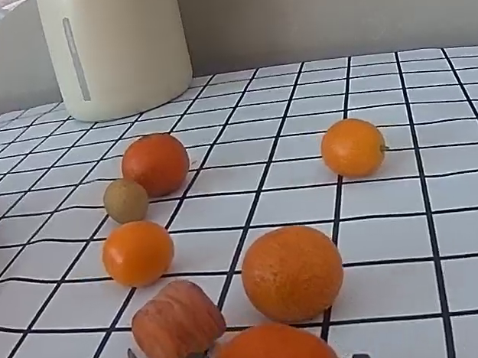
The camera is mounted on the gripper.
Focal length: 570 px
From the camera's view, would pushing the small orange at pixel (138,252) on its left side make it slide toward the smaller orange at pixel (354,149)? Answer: yes
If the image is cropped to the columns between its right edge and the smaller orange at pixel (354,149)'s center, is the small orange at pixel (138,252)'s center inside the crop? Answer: no
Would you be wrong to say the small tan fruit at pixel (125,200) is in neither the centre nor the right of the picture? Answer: no
